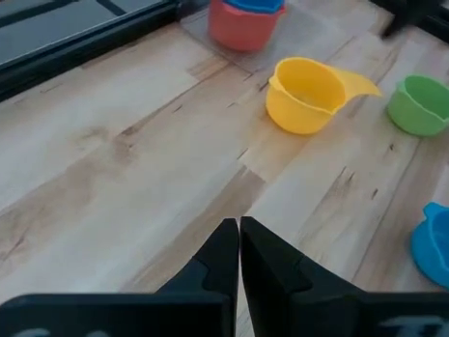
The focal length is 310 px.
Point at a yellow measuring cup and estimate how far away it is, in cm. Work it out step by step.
Pixel: (314, 87)
Endpoints: (311, 132), (331, 66)
Span in the image = sqrt((331 - 311)^2 + (132 - 66)^2) = 69 px
Actual span: about 7.2 cm
Depth = focal length * actual span / span in the image = 310 * 7.2 / 69 = 32.3 cm
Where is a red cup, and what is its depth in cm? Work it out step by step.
Pixel: (240, 29)
Endpoints: (209, 23), (273, 29)
Span in the image = sqrt((273 - 209)^2 + (29 - 23)^2) = 64 px
Actual span: about 7.4 cm
Depth = focal length * actual span / span in the image = 310 * 7.4 / 64 = 35.8 cm
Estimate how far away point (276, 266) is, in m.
0.069
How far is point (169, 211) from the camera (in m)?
0.250
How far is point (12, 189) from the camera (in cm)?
23.5
